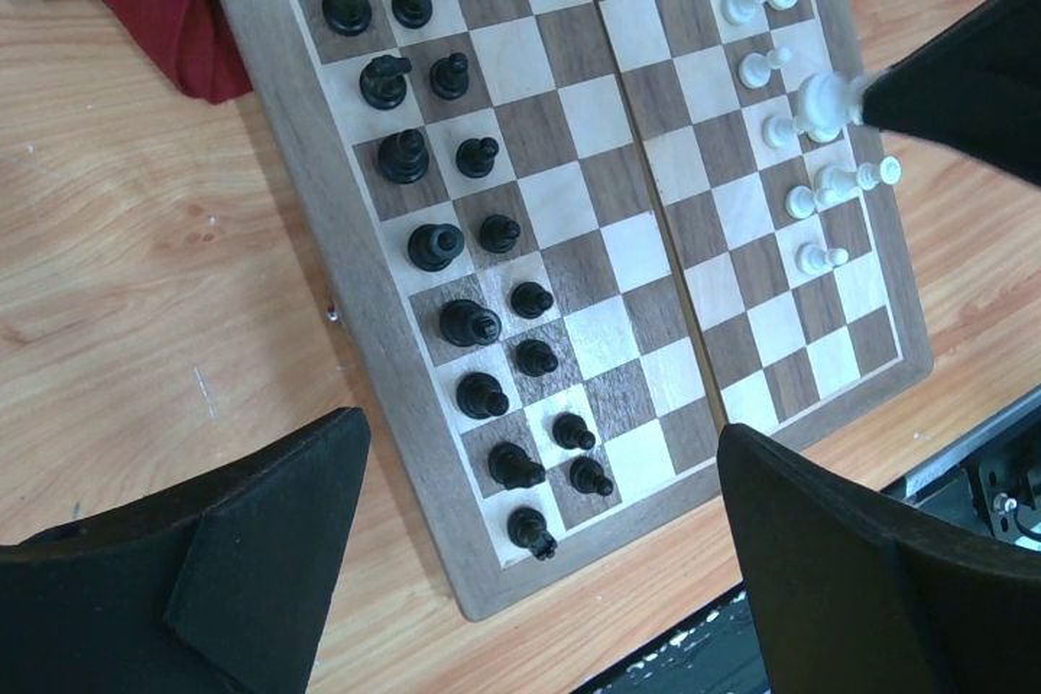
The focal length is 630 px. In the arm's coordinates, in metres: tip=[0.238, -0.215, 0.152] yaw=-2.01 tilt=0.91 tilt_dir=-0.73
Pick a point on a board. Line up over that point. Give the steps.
Board: at (551, 101)
Where the gripper would land: (446, 392)
Gap right in the image ≈ 0.041 m
Gap up in the image ≈ 0.123 m
Image right, in the arm's axes = (cos(yaw), sin(yaw)) = (cos(-2.01), sin(-2.01)) = (-0.425, -0.905)
Image up, in the arm's axes = (-sin(yaw), cos(yaw)) = (0.905, -0.425)
Move = gap right × image right + gap up × image up = 0.041 × (-0.425, -0.905) + 0.123 × (0.905, -0.425) = (0.094, -0.089) m
Target = tip + move = (0.238, -0.215) + (0.094, -0.089) = (0.332, -0.304) m
Distance to move = √(0.094² + (-0.089)²) = 0.129 m
Lined up already (within 0.02 m)? 0.129 ≥ 0.02, so no
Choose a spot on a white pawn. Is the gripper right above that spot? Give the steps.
White pawn: at (755, 68)
Where the gripper would land: (446, 392)
Gap right in the image ≈ 0.140 m
Gap up in the image ≈ 0.152 m
Image right, in the arm's axes = (cos(yaw), sin(yaw)) = (cos(-2.01), sin(-2.01)) = (-0.425, -0.905)
Image up, in the arm's axes = (-sin(yaw), cos(yaw)) = (0.905, -0.425)
Move = gap right × image right + gap up × image up = 0.140 × (-0.425, -0.905) + 0.152 × (0.905, -0.425) = (0.078, -0.191) m
Target = tip + move = (0.238, -0.215) + (0.078, -0.191) = (0.316, -0.406) m
Distance to move = √(0.078² + (-0.191)²) = 0.206 m
Lined up (within 0.02 m)? 0.206 ≥ 0.02, so no
